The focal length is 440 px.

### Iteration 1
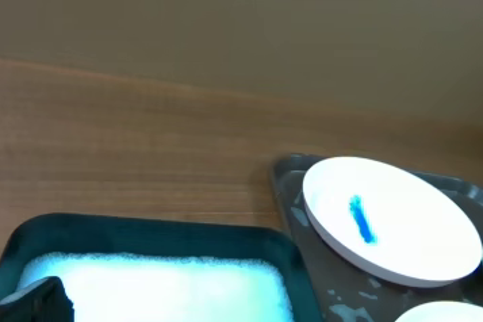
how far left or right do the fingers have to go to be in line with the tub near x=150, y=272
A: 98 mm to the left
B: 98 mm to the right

A


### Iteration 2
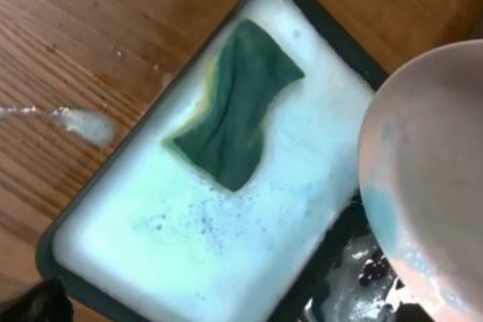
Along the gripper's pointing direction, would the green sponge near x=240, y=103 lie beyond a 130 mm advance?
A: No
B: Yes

B

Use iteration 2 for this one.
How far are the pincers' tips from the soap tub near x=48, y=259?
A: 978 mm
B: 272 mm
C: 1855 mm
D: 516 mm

B

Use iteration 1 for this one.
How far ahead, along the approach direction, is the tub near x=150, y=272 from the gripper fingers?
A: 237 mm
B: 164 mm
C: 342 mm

B

